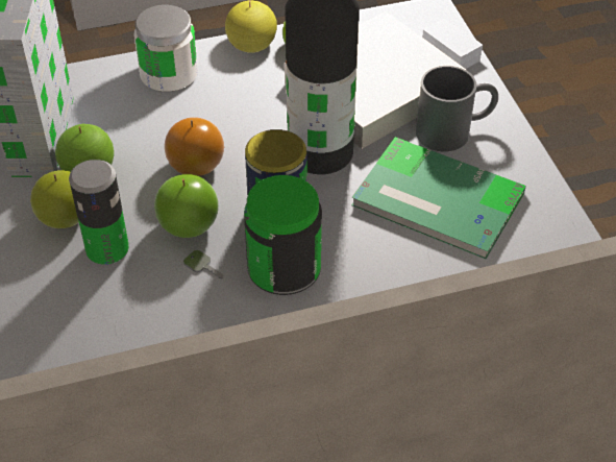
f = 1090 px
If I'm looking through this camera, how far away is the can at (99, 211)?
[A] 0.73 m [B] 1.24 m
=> B
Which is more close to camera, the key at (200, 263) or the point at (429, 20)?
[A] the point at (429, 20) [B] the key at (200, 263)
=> B
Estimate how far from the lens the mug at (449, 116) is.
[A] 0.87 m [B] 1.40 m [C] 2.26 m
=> B
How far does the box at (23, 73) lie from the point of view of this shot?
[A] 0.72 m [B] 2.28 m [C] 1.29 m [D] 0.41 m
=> C
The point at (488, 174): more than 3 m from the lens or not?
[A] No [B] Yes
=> A
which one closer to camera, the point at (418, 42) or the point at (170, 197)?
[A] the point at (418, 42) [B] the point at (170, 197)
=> B
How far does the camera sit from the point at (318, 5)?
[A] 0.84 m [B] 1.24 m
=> B
